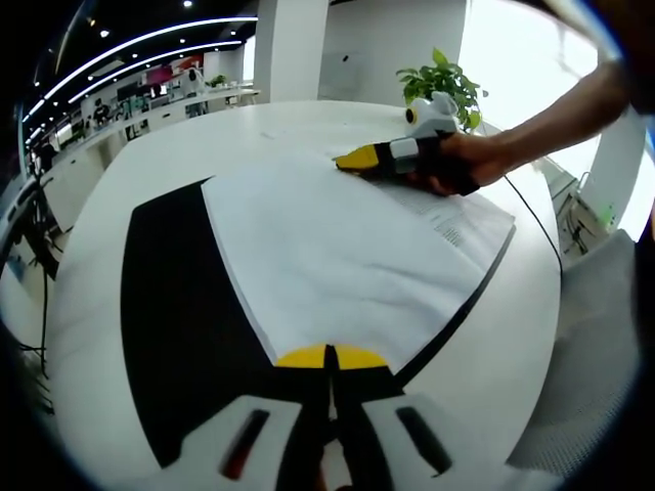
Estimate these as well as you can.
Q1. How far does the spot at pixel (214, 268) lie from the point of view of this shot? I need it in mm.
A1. The depth is 156 mm.

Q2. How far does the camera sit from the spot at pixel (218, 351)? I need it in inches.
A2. Roughly 4.3 in.

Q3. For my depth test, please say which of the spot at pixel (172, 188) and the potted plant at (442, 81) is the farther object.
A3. The potted plant at (442, 81), it's more distant.

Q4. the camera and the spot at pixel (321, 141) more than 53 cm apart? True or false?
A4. False

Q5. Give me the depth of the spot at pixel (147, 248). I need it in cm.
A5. Somewhere near 16.1 cm.

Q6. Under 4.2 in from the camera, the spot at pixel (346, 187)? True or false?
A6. False

